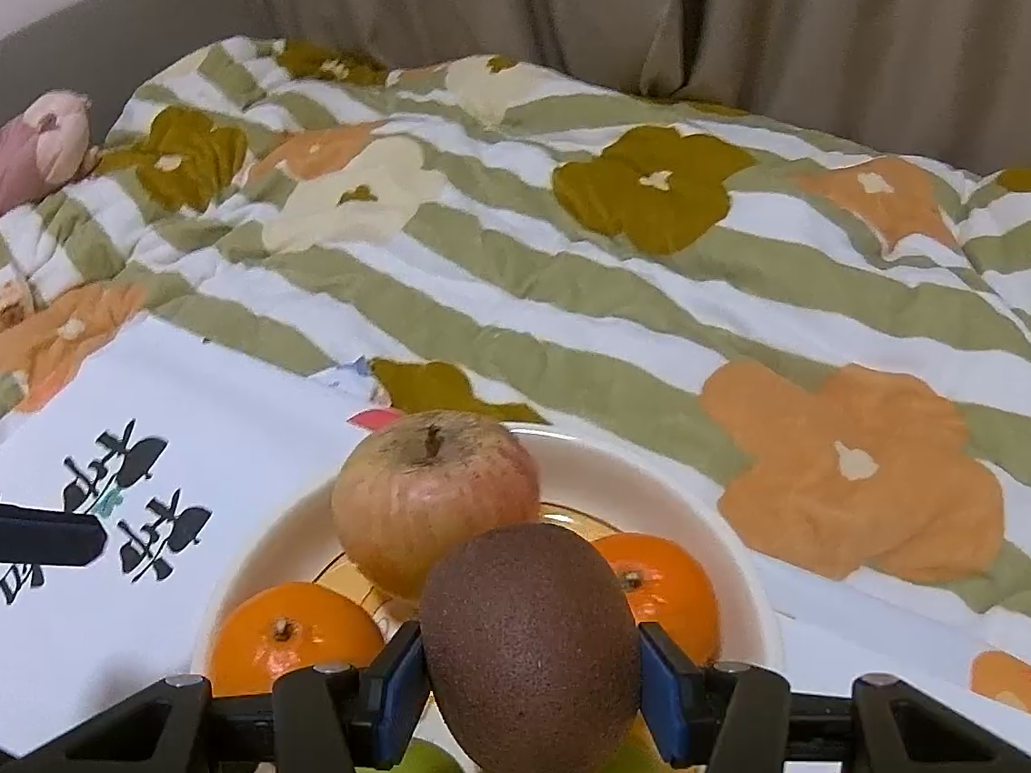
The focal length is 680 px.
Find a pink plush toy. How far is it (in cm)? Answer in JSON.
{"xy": [43, 148], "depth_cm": 79.2}
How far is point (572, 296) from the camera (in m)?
0.695
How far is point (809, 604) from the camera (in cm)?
26.5
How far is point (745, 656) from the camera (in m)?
0.210
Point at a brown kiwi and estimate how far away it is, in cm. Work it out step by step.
Pixel: (527, 628)
Endpoints: (430, 676), (637, 637)
Size in the image = sqrt((637 - 430)^2 + (676 - 637)^2) = 211 px
True size ≈ 4.1 cm
Distance from the camera = focal length * true size / size in the image = 680 * 4.1 / 211 = 13.2 cm
